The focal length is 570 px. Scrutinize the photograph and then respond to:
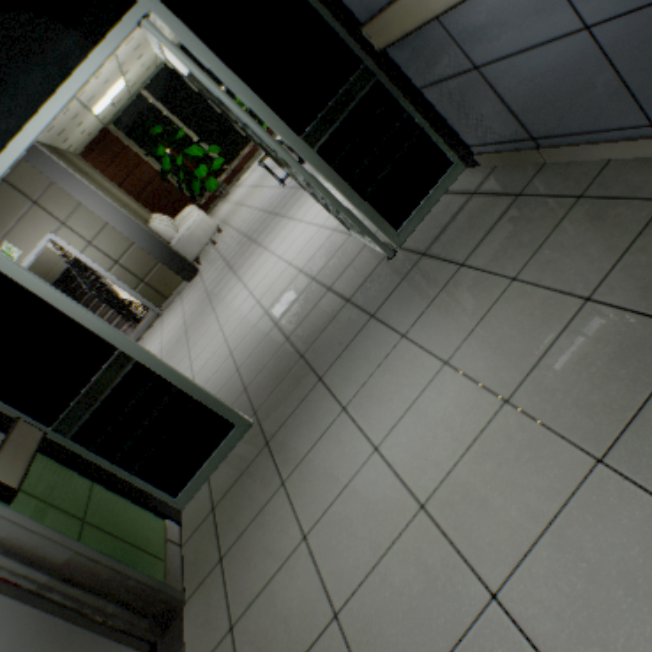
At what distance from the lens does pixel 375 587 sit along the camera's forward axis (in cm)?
201

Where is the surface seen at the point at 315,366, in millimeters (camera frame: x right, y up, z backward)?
(-50, -258, -3667)

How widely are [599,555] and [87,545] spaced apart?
8.11 ft

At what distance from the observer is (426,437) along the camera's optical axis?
2.31 meters

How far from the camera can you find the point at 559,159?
2.85m

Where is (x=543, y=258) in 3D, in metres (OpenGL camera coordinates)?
(0.98, 0.30, -2.45)

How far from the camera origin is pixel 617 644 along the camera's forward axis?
50.0 inches

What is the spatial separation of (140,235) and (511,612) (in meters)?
9.43

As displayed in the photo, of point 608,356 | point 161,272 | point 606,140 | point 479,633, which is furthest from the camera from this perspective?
point 161,272

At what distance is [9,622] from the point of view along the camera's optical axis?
2787 millimetres

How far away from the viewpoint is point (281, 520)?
9.20 feet

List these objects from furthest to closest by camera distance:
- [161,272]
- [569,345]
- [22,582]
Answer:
[161,272] > [22,582] > [569,345]

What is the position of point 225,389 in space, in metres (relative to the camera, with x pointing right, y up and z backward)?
(-0.81, -0.52, -4.82)

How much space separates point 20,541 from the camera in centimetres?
274

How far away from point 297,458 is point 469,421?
3.92 ft

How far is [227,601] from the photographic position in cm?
273

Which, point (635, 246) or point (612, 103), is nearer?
point (635, 246)

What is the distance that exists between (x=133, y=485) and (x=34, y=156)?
7.42 meters

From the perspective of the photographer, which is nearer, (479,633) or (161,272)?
(479,633)

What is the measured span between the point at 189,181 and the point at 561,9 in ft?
49.2

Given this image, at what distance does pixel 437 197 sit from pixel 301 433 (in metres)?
1.84

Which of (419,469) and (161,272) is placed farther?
(161,272)

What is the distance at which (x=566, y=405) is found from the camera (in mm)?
1826
